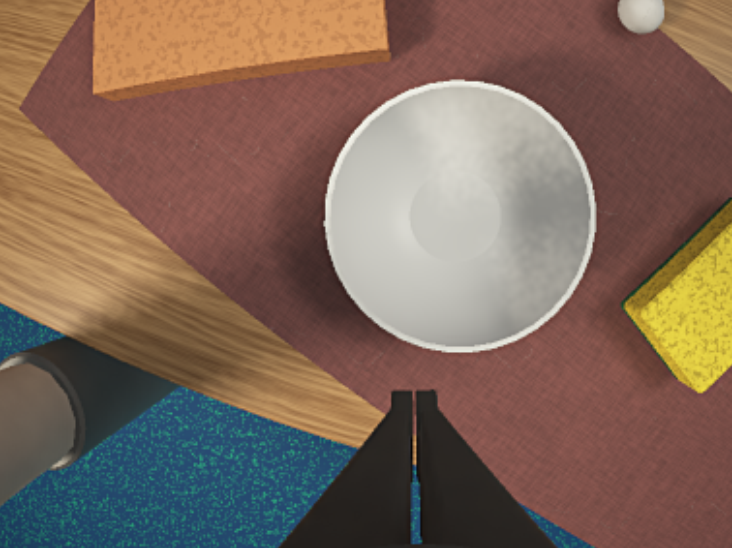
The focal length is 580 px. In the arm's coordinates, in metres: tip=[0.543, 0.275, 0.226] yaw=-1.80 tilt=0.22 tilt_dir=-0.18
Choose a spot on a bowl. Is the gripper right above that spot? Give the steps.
Bowl: at (459, 215)
Where the gripper would land: (416, 323)
Gap right in the picture ≈ 0.027 m
Gap up in the picture ≈ 0.060 m
Picture right, in the arm's axes = (cos(yaw), sin(yaw)) = (cos(-1.80), sin(-1.80)) = (-0.227, -0.974)
Picture up, in the arm's axes = (-sin(yaw), cos(yaw)) = (0.974, -0.227)
Move = gap right × picture right + gap up × picture up = 0.027 × (-0.227, -0.974) + 0.060 × (0.974, -0.227) = (0.052, -0.040) m
Goal = tip + move = (0.543, 0.275) + (0.052, -0.040) = (0.595, 0.235) m
Distance to move = √(0.052² + (-0.040)²) = 0.066 m
Lined up (within 0.02 m)? 0.066 ≥ 0.02, so no
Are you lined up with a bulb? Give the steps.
Bulb: at (643, 4)
Where the gripper would land: (416, 323)
Gap right in the picture ≈ 0.142 m
Gap up in the picture ≈ 0.190 m
Picture right, in the arm's axes = (cos(yaw), sin(yaw)) = (cos(-1.80), sin(-1.80)) = (-0.227, -0.974)
Picture up, in the arm's axes = (-sin(yaw), cos(yaw)) = (0.974, -0.227)
Move = gap right × picture right + gap up × picture up = 0.142 × (-0.227, -0.974) + 0.190 × (0.974, -0.227) = (0.153, -0.181) m
Goal = tip + move = (0.543, 0.275) + (0.153, -0.181) = (0.696, 0.094) m
Distance to move = √(0.153² + (-0.181)²) = 0.237 m
Lined up (within 0.02 m)? 0.237 ≥ 0.02, so no
